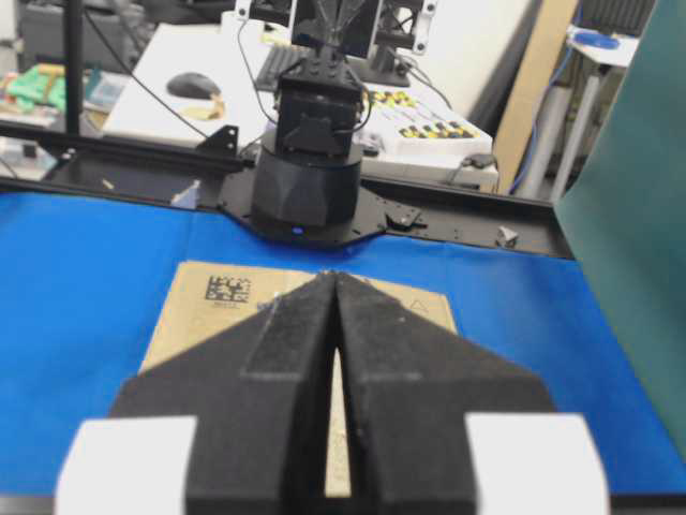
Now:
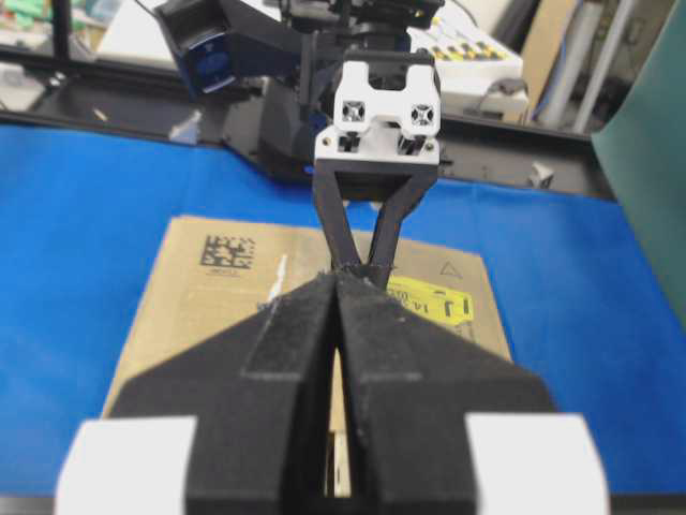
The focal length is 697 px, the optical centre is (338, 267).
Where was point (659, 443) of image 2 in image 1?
[610, 464]
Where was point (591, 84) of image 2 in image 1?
[563, 162]
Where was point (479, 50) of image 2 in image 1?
[452, 129]
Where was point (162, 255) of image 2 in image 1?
[171, 292]
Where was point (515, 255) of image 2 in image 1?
[482, 305]
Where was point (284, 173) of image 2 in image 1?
[275, 233]
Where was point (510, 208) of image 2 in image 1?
[479, 265]
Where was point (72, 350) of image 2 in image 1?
[86, 382]
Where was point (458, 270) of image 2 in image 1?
[426, 307]
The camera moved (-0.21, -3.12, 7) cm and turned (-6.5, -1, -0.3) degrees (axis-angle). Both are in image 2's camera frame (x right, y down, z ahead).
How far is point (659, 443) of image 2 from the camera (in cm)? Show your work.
In image 1: (610, 464)
Lens distortion: small
Corrected for the turn = (610, 464) rotated by (6.5, 1, 0.3) degrees = (616, 383)
Parallax in y = 383 − 443 = -60 px
Pixels from centre = 383 − 267 = 116 px
Depth = (focal length × move down − pixels from centre × move ahead) ÷ parallax = (697 × (-3.12) − 116 × 7) ÷ (-60) = (-2174.64 − 812) ÷ (-60) = -2986.64 ÷ (-60) = 49.8 cm
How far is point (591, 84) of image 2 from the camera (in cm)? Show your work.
In image 1: (563, 162)
Lens distortion: small
Corrected for the turn = (563, 162) rotated by (6.5, 1, 0.3) degrees = (583, 80)
Parallax in x = 583 − 591 = -8 px, too small to triangulate
Depth ≈ 217.8 cm
